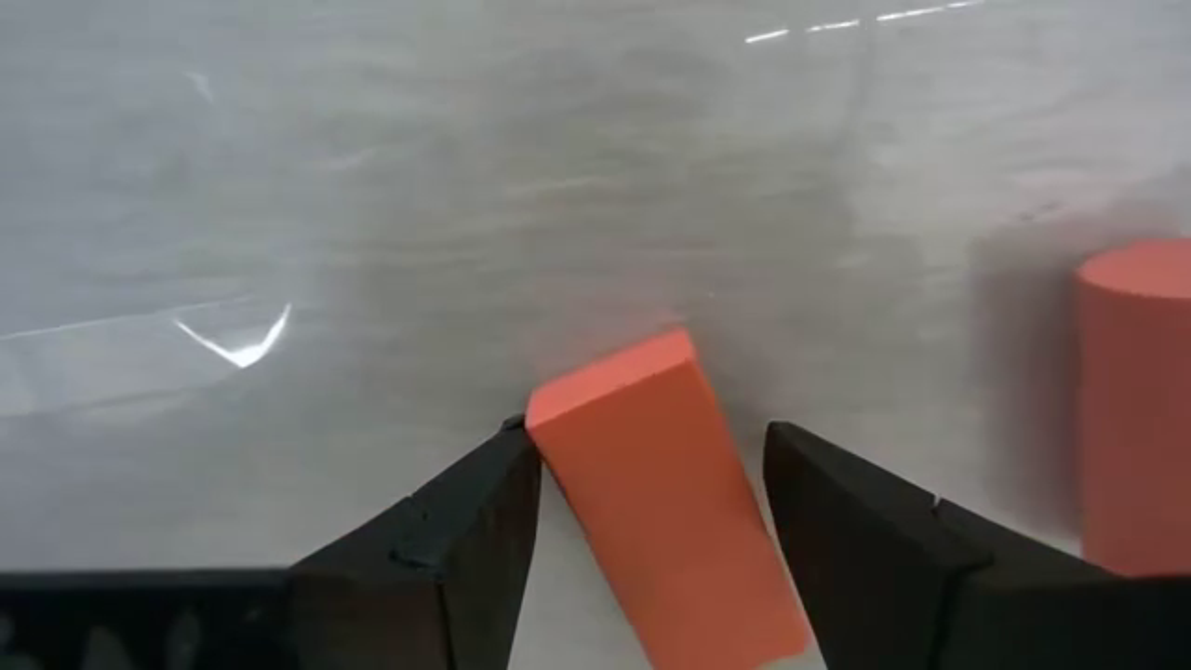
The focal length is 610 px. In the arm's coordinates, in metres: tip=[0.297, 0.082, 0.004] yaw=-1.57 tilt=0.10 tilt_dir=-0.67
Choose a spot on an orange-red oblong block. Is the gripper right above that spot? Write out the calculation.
Orange-red oblong block: pixel (661, 503)
Where the gripper would land: (656, 445)
Gap right in the picture ≈ -0.001 m
Gap up in the picture ≈ -0.003 m
Picture right, in the arm's axes = (cos(yaw), sin(yaw)) = (cos(-1.57), sin(-1.57)) = (0.001, -1.000)
Picture up, in the arm's axes = (-sin(yaw), cos(yaw)) = (1.000, 0.001)
Move = gap right × picture right + gap up × picture up = -0.001 × (0.001, -1.000) + (-0.003) × (1.000, 0.001) = (-0.003, 0.001) m
Goal = tip + move = (0.297, 0.082) + (-0.003, 0.001) = (0.294, 0.083) m
Distance to move = √((-0.003)² + 0.001²) = 0.003 m
Lined up (within 0.02 m)? 0.003 < 0.02, so yes
